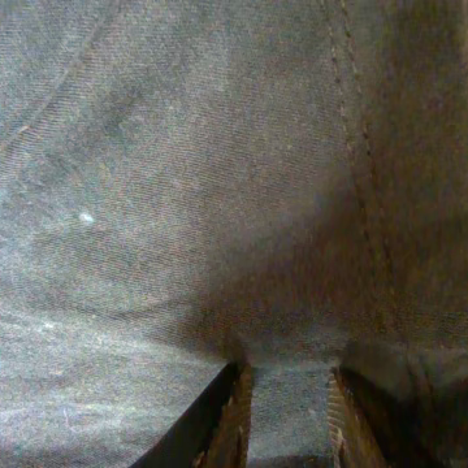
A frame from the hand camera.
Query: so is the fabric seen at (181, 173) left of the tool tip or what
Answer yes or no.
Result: Yes.
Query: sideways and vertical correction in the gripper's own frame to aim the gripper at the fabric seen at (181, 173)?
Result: 2.1 cm to the left, 4.7 cm up.
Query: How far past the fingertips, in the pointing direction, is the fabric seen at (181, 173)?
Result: 0.9 cm.
